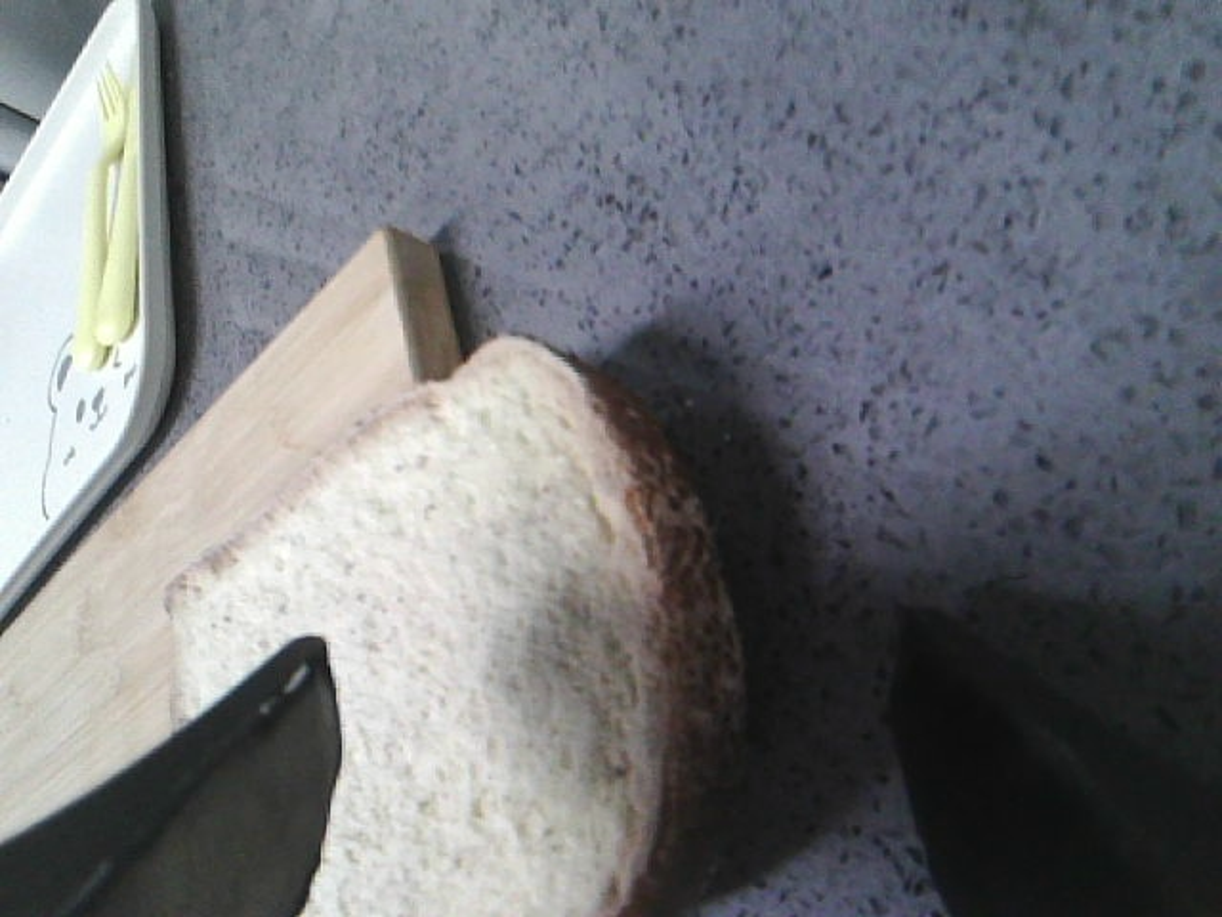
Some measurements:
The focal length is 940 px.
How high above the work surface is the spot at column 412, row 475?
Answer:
3.3cm
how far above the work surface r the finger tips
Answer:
4.0cm
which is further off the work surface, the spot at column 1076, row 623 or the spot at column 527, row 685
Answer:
the spot at column 527, row 685
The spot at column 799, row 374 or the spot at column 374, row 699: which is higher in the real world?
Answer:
the spot at column 374, row 699
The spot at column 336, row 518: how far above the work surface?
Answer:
3.4cm
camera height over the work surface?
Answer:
13.2cm
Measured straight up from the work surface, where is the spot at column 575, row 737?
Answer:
3.2cm
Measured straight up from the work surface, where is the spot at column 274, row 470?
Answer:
1.6cm
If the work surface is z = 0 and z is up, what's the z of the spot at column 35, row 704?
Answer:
1.6cm
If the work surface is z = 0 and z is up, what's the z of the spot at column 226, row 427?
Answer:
1.7cm
